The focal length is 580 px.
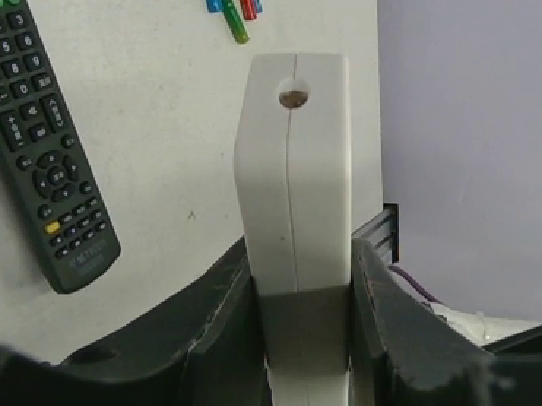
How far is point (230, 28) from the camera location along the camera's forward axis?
0.478 m

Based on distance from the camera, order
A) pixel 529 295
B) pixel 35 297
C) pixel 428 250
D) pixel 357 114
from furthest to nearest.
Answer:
pixel 428 250 → pixel 529 295 → pixel 357 114 → pixel 35 297

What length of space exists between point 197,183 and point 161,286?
0.278 ft

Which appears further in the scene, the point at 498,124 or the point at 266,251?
the point at 498,124

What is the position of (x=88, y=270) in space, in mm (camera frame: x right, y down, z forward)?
(-103, 38, 340)

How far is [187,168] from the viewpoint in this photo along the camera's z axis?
447mm

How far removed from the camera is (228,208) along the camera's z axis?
1.635ft

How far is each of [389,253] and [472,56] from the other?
30.8 centimetres

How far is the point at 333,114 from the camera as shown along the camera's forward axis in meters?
0.097

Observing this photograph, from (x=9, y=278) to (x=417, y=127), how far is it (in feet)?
2.006

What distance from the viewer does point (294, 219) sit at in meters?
0.100

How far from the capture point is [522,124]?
0.729 metres

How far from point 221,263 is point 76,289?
23.7cm

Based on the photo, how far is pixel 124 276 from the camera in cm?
40.1

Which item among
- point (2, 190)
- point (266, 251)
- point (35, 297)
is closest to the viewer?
point (266, 251)

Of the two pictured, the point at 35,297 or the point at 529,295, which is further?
the point at 529,295

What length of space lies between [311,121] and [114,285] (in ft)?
1.065

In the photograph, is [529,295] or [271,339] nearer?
[271,339]

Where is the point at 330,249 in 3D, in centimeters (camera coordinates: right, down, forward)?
(1.1, 0.8, 10.6)

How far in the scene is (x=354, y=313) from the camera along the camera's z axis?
0.114m

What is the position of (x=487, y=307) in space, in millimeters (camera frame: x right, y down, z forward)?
(318, 153, 821)

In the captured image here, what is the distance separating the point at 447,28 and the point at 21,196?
61.8cm

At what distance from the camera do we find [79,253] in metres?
0.335
